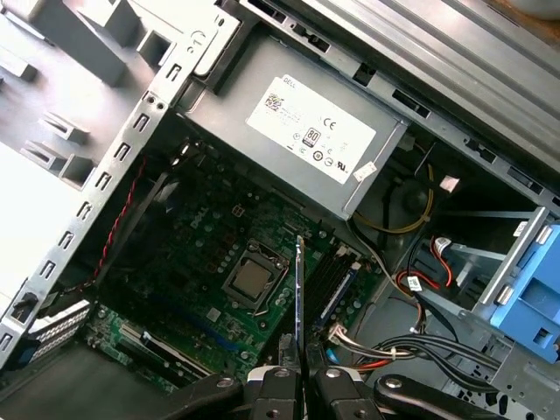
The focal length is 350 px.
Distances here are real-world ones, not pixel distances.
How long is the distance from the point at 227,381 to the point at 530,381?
0.236 m

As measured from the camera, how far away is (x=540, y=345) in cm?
22.8

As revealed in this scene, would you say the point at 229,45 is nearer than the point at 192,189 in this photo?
Yes

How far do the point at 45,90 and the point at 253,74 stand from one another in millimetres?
284

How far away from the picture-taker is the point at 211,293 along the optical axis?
0.375m

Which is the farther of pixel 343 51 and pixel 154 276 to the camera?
pixel 154 276

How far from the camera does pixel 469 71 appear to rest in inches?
15.31

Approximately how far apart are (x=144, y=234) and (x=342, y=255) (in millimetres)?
199

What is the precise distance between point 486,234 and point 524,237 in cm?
5.2

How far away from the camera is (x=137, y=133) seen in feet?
0.715

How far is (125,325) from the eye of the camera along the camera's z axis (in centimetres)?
36.0

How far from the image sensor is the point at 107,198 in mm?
217

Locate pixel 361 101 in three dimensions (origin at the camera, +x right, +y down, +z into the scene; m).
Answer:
(0.056, -0.076, 0.233)

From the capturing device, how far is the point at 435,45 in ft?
1.272

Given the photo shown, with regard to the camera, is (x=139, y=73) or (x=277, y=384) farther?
(x=139, y=73)

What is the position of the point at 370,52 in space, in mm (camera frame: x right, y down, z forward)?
(58, -103, 219)

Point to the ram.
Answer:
(299, 297)

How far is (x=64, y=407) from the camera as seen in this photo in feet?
0.951
